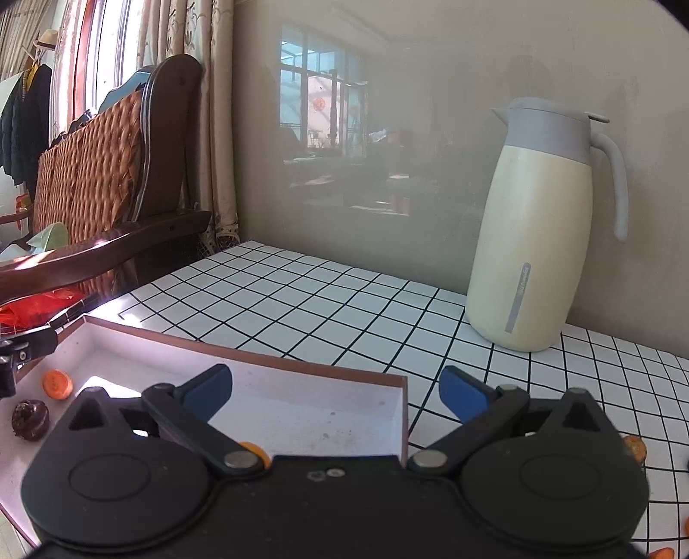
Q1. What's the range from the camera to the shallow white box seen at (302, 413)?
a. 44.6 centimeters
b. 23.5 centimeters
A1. b

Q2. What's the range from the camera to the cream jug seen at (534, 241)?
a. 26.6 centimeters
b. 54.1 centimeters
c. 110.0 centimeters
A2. a

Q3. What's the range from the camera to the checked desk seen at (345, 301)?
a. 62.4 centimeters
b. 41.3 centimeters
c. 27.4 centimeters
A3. b

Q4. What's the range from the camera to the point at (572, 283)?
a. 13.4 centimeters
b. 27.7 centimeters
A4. b

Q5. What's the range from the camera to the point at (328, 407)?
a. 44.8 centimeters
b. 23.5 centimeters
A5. b

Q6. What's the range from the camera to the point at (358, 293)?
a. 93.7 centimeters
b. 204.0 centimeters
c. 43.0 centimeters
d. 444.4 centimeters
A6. c

